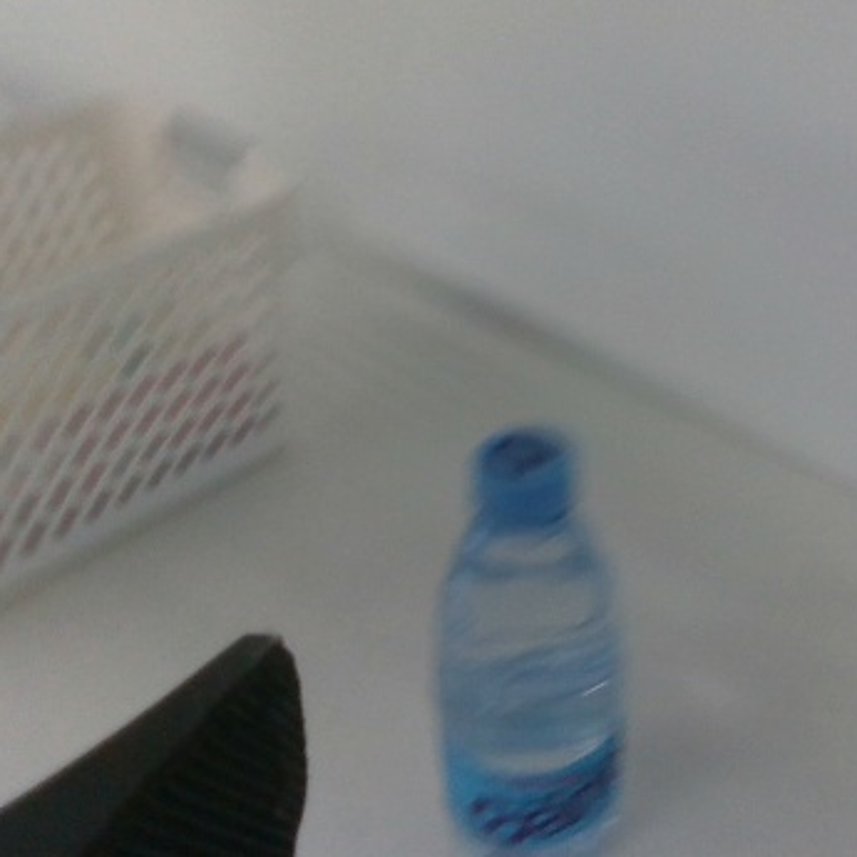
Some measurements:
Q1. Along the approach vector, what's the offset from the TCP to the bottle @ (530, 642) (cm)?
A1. Roughly 19.8 cm.

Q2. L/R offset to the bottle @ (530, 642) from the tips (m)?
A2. Maybe 0.024 m to the left.

